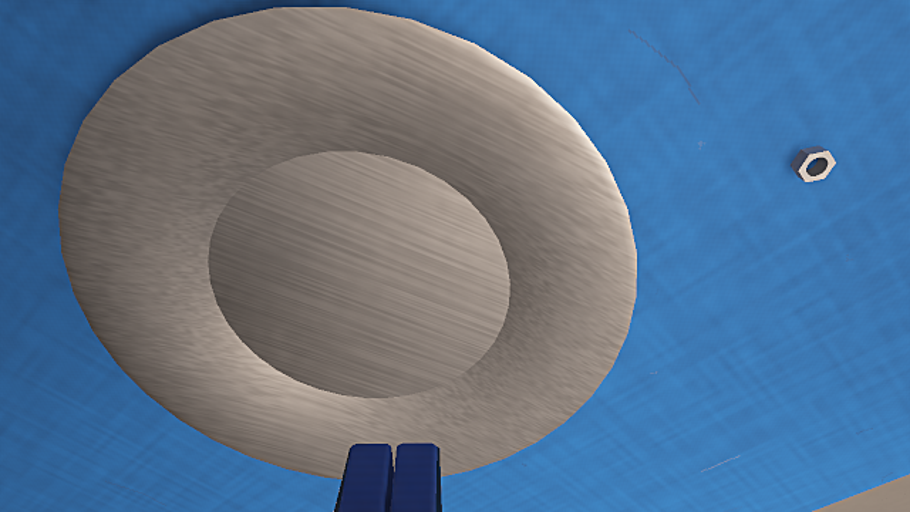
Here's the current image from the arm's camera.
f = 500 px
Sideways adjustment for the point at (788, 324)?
14.5 cm to the right
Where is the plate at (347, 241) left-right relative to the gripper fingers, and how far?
2.6 cm to the left
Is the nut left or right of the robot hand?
right
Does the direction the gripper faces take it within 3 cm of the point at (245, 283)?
no
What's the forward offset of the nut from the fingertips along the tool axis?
about 9.1 cm
